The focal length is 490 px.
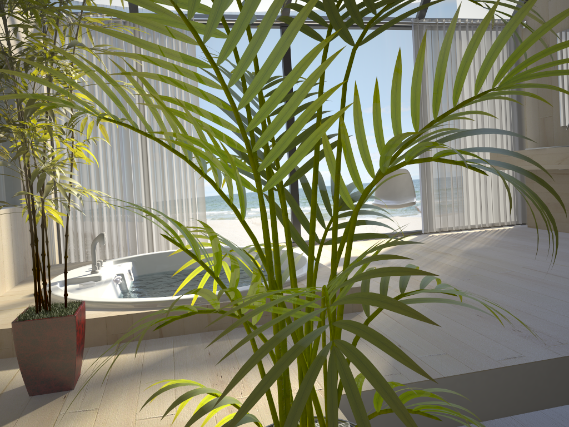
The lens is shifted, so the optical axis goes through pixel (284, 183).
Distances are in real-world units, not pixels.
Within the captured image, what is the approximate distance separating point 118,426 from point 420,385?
0.95 metres

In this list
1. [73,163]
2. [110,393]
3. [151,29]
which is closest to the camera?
[151,29]

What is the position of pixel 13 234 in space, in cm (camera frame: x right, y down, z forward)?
(-163, 31, 295)

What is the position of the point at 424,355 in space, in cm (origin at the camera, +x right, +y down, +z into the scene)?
(52, 64, 183)

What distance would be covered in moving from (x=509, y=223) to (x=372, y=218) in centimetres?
1013

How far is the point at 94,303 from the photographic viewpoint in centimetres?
230

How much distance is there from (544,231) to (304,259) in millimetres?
2766

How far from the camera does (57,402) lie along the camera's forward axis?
1.61 m

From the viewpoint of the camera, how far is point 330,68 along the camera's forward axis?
15.0m

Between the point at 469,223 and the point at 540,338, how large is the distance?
3074 mm

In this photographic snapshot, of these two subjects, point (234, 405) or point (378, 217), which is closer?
point (234, 405)

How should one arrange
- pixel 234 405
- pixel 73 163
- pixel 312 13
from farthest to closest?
pixel 73 163
pixel 312 13
pixel 234 405

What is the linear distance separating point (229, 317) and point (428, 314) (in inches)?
36.8

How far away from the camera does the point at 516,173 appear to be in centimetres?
503

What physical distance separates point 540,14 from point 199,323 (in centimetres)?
449

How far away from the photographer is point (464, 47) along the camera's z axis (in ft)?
16.0

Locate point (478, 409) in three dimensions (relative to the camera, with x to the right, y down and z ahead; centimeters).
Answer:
(66, 76, 166)

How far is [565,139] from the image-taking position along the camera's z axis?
460 cm

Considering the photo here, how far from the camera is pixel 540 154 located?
420 centimetres

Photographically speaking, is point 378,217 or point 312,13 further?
point 378,217

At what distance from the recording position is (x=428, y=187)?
15.8ft

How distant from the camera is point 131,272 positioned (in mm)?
3376

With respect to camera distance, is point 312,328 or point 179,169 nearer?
point 312,328
